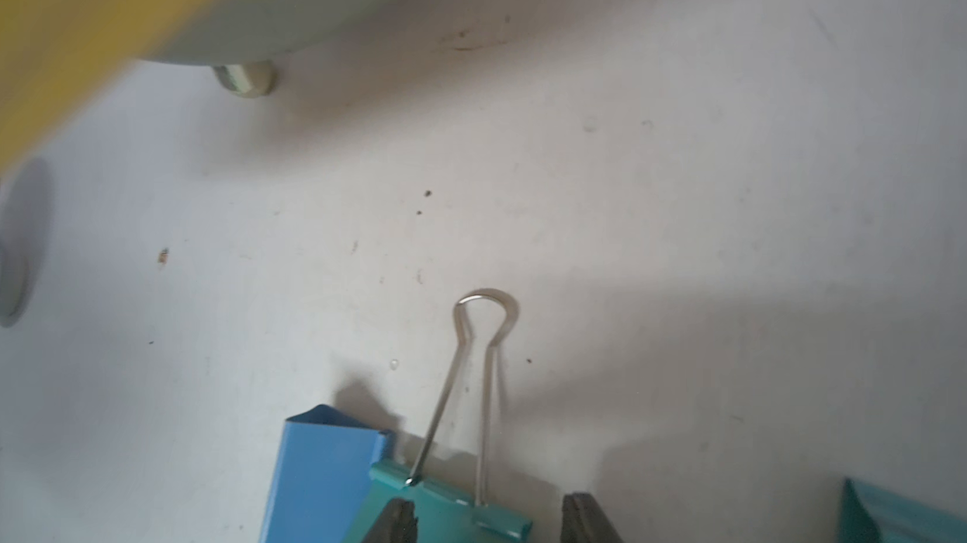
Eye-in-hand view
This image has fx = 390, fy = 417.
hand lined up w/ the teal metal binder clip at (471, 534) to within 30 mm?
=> Yes
